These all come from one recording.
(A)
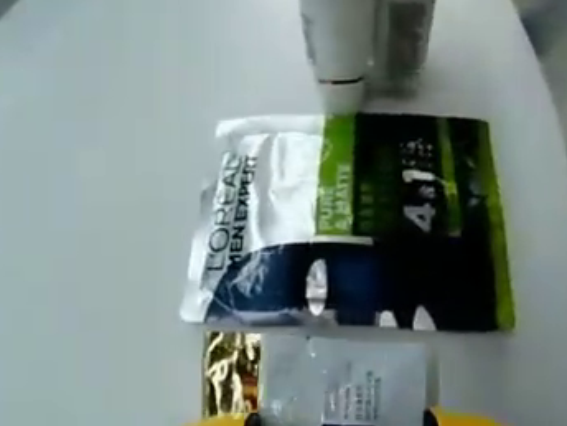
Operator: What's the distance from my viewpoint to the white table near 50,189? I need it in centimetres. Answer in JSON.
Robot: {"answer_cm": 23.1}
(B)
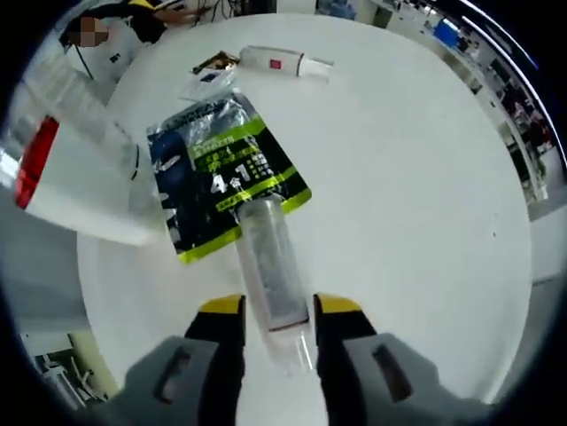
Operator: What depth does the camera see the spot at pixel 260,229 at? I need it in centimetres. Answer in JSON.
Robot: {"answer_cm": 11.1}
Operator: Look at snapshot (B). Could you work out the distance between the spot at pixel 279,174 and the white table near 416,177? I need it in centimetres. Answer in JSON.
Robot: {"answer_cm": 14.7}
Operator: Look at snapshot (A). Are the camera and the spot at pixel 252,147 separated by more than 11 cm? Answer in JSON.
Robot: {"answer": true}
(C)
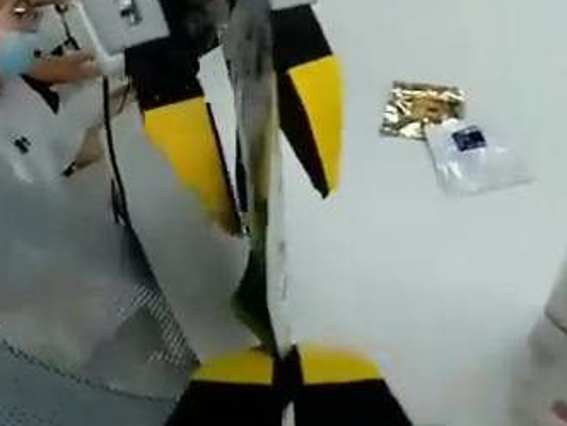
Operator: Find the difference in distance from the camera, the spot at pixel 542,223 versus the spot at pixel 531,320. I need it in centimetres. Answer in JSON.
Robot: {"answer_cm": 2.6}
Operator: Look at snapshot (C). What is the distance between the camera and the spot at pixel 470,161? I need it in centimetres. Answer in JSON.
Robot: {"answer_cm": 21.0}
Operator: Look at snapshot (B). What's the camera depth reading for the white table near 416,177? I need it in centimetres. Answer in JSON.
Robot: {"answer_cm": 15.9}
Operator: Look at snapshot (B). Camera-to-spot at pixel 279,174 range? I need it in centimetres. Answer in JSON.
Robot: {"answer_cm": 14.8}
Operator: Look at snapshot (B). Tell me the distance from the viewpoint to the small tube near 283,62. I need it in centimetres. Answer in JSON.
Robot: {"answer_cm": 17.5}
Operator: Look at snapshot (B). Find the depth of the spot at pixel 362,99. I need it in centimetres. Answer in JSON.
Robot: {"answer_cm": 18.6}
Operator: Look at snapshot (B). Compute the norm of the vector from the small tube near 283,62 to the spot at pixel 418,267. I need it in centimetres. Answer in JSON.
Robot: {"answer_cm": 27.0}
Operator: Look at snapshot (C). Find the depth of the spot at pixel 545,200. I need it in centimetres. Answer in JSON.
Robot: {"answer_cm": 17.3}
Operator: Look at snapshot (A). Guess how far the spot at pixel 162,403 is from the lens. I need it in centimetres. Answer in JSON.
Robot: {"answer_cm": 14.9}
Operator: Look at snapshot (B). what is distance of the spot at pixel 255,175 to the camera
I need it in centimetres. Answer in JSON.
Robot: {"answer_cm": 14.7}
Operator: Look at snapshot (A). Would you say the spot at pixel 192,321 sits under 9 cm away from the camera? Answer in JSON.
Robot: {"answer": false}
